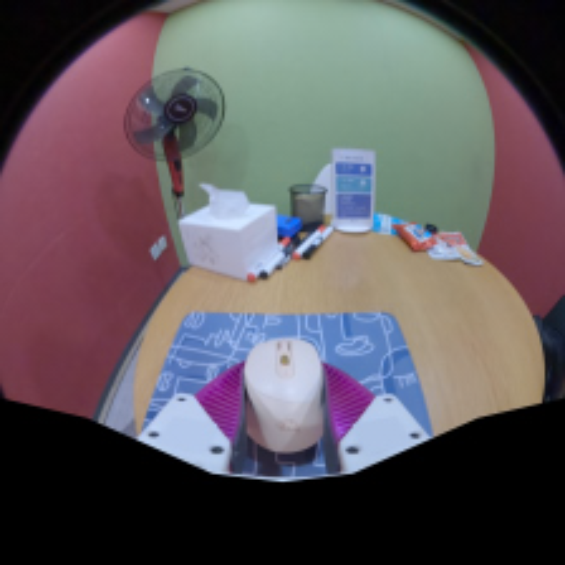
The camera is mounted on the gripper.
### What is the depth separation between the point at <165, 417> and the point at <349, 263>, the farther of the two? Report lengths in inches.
13.1 inches

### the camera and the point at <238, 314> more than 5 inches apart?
yes

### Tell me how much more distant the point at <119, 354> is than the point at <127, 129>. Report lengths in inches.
17.4 inches

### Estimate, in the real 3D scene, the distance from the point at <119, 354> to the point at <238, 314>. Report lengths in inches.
45.2 inches

